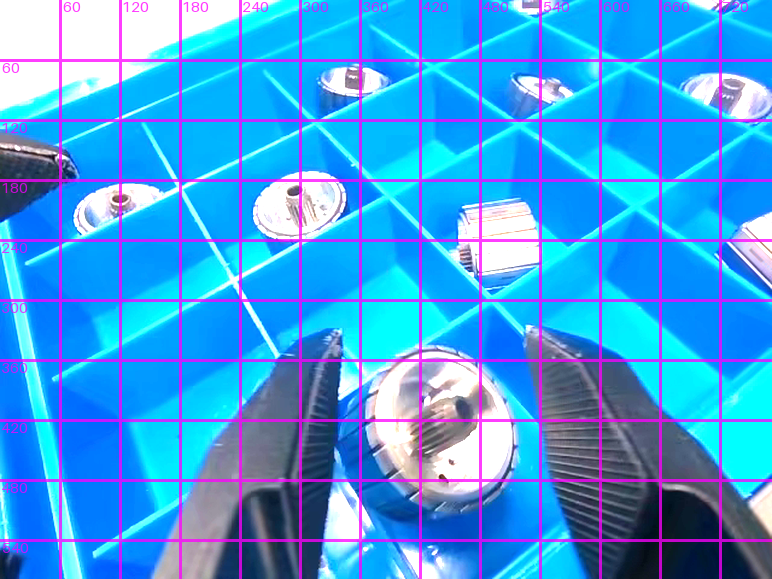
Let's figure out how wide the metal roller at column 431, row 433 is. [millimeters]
~44 mm
